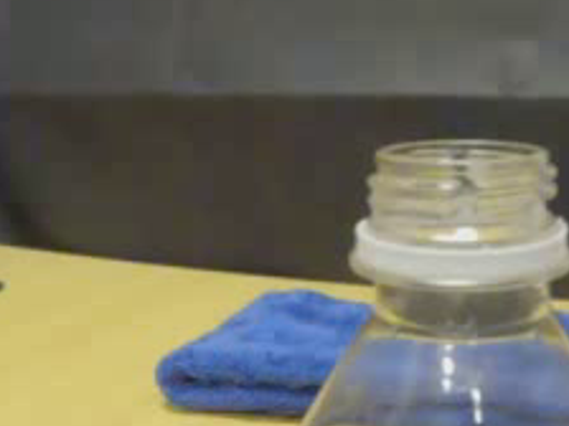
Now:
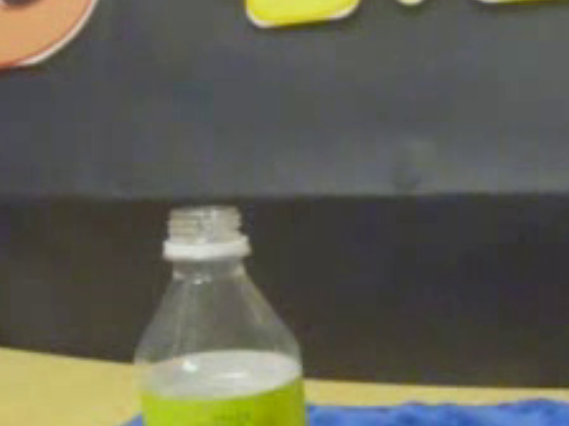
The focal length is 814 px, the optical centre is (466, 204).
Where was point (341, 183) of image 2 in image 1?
[441, 84]
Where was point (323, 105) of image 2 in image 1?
[423, 5]
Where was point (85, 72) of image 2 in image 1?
out of view
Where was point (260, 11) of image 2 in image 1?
out of view
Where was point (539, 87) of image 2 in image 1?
out of view
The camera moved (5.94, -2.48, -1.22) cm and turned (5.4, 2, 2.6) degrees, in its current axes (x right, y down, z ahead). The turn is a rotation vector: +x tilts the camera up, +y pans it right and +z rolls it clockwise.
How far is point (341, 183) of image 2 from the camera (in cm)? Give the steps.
Match in image 1: (441, 84)
Lens distortion: too large to triangulate
Estimated depth ≈ 69.2 cm
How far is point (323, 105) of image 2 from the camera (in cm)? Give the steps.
Match in image 1: (423, 5)
Lens distortion: too large to triangulate
Estimated depth ≈ 69.5 cm
